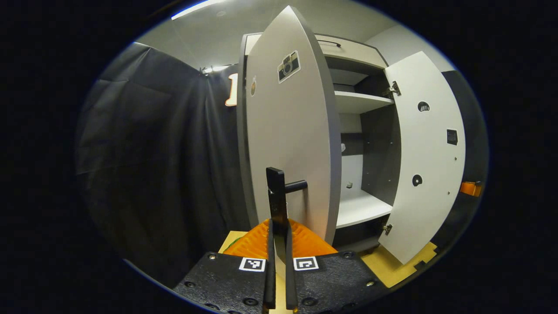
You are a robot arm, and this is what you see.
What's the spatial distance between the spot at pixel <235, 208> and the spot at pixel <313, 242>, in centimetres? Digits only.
105.3
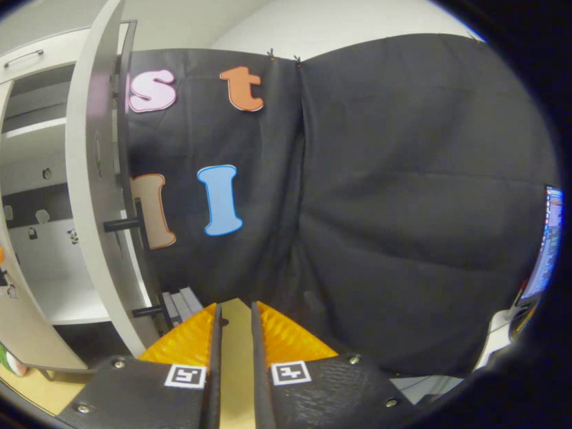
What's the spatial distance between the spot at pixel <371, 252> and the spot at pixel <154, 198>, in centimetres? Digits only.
82.7
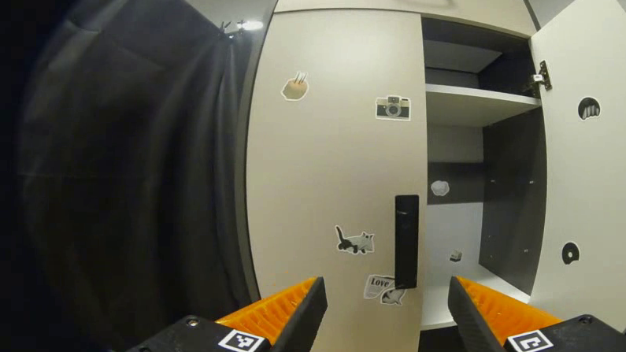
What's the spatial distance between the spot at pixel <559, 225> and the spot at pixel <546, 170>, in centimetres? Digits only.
12.1
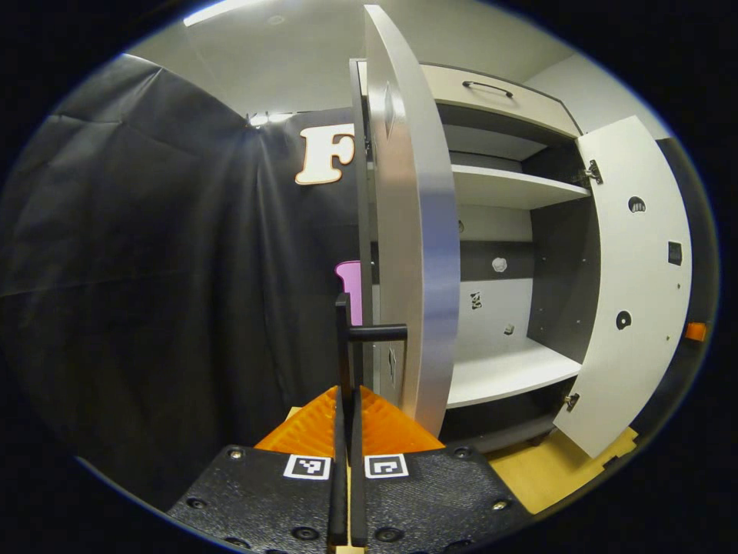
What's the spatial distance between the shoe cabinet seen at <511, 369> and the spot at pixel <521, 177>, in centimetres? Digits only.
48.6
